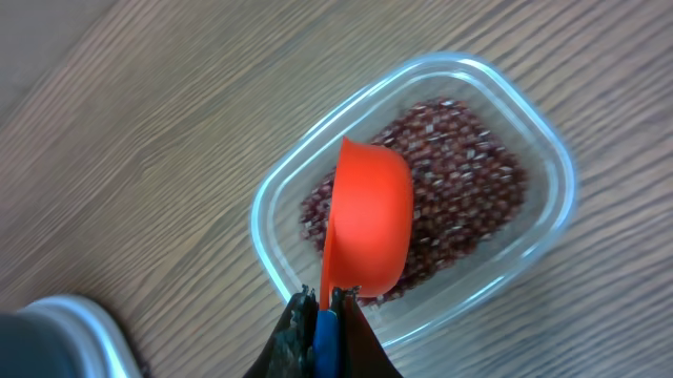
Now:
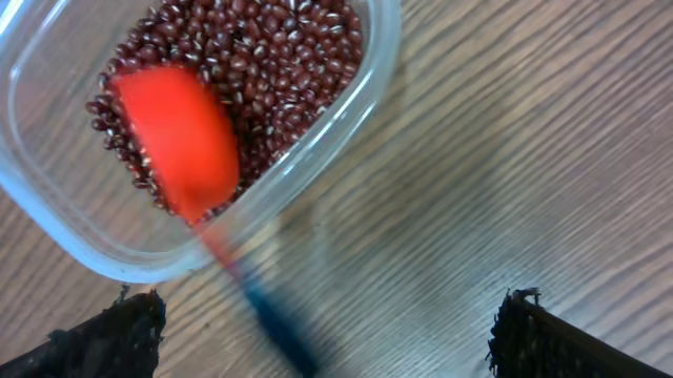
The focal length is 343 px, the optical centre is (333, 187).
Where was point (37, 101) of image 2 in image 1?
[247, 188]
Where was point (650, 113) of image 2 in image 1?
out of view
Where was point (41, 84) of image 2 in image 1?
[253, 177]
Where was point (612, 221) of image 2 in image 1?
out of view
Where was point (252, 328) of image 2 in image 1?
out of view
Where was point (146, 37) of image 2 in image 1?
hidden
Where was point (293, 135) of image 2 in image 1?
[458, 251]
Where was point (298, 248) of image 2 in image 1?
[436, 340]
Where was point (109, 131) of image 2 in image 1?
[308, 223]
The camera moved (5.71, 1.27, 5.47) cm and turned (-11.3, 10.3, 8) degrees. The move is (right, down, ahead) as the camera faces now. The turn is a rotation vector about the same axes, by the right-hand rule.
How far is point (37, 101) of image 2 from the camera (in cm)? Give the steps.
Same point in image 1: (247, 188)
Lens distortion: small
Corrected for the turn = (247, 188) rotated by (11.3, -10.3, -8) degrees = (172, 135)
Disparity in x = 172 - 37 = 135 px
Pixels from centre = 172 - 333 = -161 px
Depth = (focal length × move right - pixels from centre × move ahead) / disparity = (343 × 5.71 - (-161) × 5.47) / 135 = (1958.53 - (-880.67)) / 135 = 2839.2 / 135 = 21.0 cm
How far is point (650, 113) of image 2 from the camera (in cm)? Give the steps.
Same point in image 1: out of view, so can't triangulate
Depth by eye ≈ 17.1 cm
